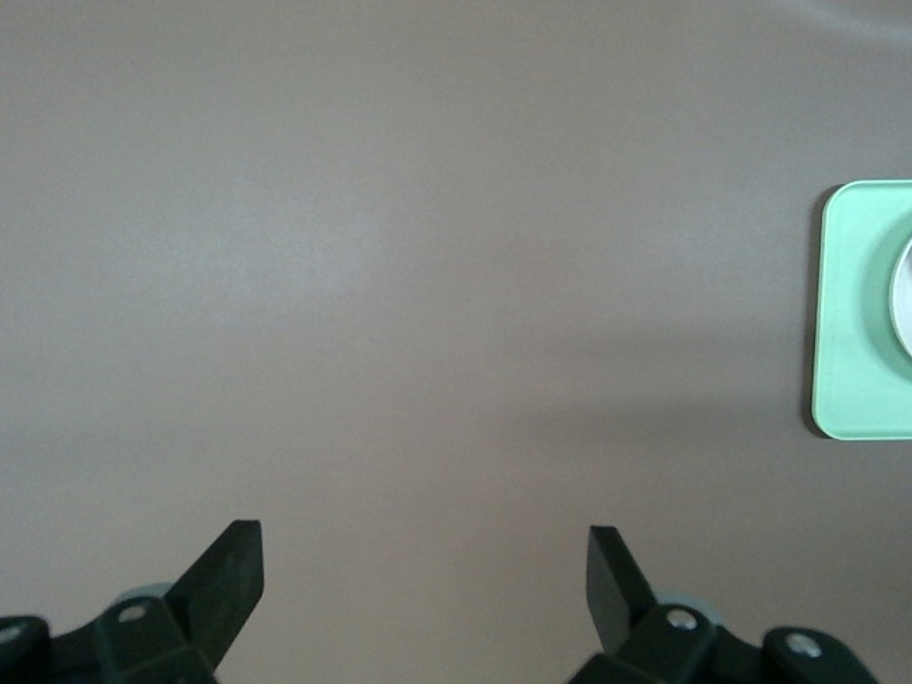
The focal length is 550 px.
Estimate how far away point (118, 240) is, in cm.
56.2
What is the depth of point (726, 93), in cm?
54.9
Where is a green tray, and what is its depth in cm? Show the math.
Location: (862, 366)
Edge pixels: (862, 181), (862, 439)
Size in the image = 439 − 181 = 258 px
Real size ≈ 26.7 cm
Depth = focal length × real size / size in the image = 550 × 26.7 / 258 = 56.9 cm
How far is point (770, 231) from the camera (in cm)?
56.2
